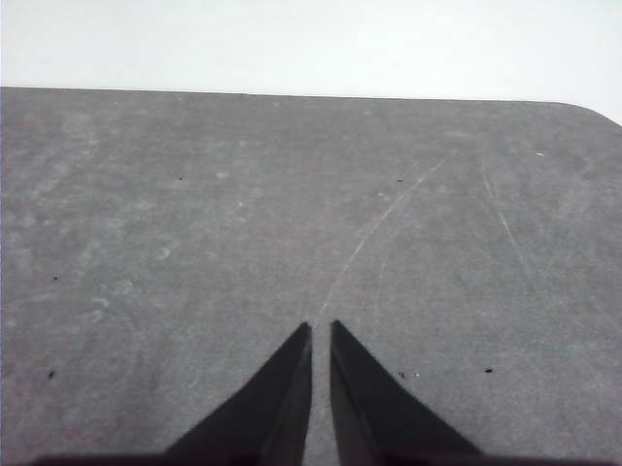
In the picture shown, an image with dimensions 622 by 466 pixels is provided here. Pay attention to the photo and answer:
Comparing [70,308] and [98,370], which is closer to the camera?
[98,370]

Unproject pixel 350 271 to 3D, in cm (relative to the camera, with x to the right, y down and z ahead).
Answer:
(2.4, 3.0, 33.4)

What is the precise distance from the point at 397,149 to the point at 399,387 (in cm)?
47.7

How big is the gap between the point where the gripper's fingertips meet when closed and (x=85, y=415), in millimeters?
170

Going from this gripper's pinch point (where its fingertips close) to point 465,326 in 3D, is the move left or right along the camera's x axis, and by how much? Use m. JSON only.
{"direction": "right", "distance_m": 0.097}

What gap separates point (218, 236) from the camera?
1.189 ft

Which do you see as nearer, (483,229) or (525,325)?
(525,325)

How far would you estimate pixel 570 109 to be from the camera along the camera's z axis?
0.712 meters

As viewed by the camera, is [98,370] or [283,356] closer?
[283,356]

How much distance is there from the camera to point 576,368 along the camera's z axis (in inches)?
10.61

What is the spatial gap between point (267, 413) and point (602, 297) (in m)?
0.332

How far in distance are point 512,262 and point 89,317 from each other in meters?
0.313

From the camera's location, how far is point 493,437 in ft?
0.749

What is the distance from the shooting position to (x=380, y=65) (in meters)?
0.657

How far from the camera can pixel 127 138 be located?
517 mm

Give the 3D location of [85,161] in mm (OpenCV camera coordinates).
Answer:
(-244, -73, 459)

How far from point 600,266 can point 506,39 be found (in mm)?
421

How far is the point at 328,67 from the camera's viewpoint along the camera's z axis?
0.656 metres

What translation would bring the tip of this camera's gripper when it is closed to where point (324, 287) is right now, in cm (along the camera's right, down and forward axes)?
(0.3, 1.1, 19.4)

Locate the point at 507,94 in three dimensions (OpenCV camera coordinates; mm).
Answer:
(296, -215, 690)

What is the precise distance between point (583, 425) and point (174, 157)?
1.411 ft

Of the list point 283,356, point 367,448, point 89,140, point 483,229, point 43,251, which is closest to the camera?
point 367,448

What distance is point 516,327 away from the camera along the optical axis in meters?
0.295

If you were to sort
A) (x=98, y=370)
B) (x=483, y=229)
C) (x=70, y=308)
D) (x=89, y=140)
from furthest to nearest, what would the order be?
(x=89, y=140) → (x=483, y=229) → (x=70, y=308) → (x=98, y=370)

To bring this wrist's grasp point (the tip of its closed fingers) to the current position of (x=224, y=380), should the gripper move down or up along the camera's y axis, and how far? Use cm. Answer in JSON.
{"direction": "down", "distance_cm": 5.4}

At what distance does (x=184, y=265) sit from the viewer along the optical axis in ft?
1.081

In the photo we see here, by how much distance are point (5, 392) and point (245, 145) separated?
354mm
